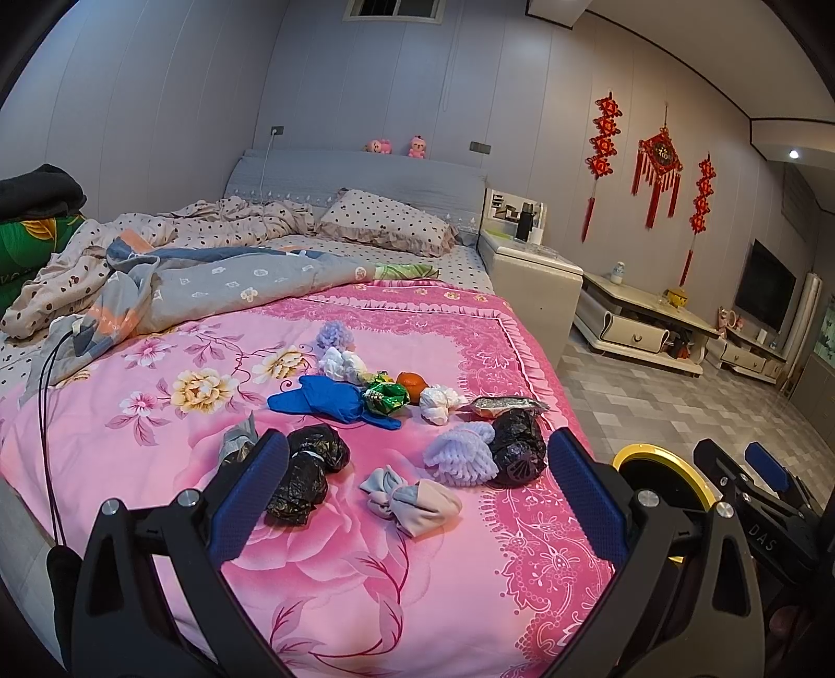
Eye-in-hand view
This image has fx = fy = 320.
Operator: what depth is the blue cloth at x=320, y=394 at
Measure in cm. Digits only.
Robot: 40.2
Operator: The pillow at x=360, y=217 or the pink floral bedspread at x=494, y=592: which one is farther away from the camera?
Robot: pillow
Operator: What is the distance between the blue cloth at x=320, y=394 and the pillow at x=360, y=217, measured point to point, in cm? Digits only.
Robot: 158.0
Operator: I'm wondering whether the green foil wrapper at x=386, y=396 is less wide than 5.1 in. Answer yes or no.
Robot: yes
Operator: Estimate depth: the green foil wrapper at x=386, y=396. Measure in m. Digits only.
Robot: 0.395
